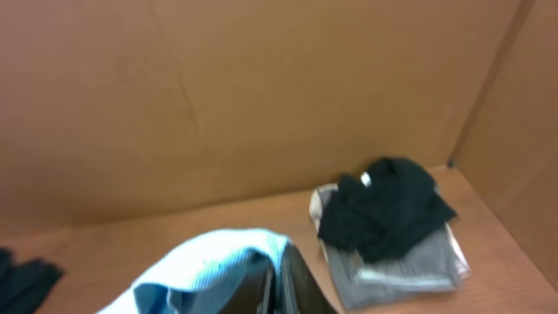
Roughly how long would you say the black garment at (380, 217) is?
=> about 25.8 cm
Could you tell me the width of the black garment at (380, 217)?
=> about 17.9 cm
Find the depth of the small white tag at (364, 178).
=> about 62.8 cm
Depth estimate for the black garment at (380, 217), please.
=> about 57.6 cm
